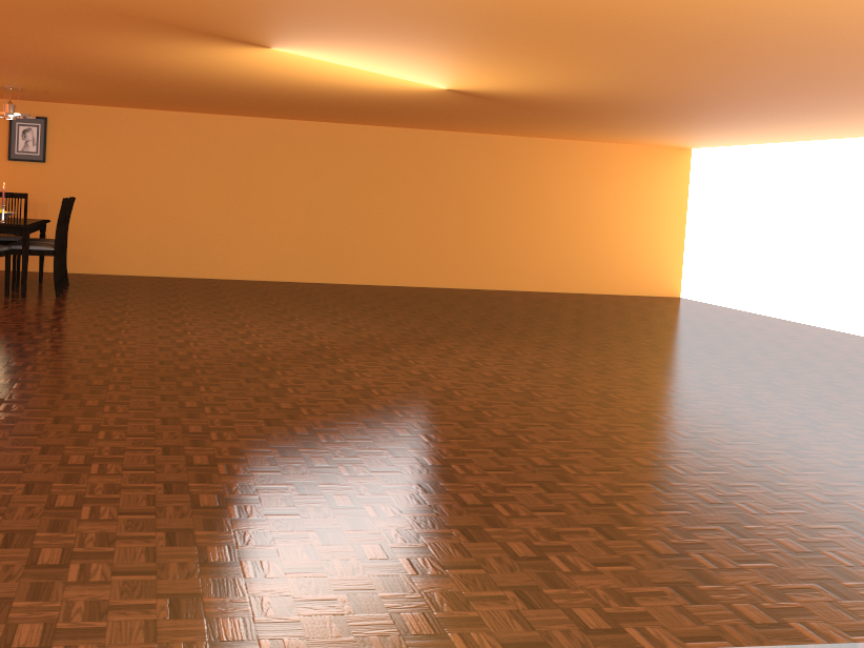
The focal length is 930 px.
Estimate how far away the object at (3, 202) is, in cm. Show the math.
Endpoints: (4, 181), (4, 223)
Actual size ≈ 33.8 cm
Apparent size = 223 - 181 = 42 px
Distance from the camera = focal length * actual size / apparent size = 930 * 33.8 / 42 = 748.4 cm
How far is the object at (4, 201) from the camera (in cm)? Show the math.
Endpoints: (4, 181), (4, 221)
Actual size ≈ 34.8 cm
Apparent size = 221 - 181 = 40 px
Distance from the camera = focal length * actual size / apparent size = 930 * 34.8 / 40 = 809.1 cm
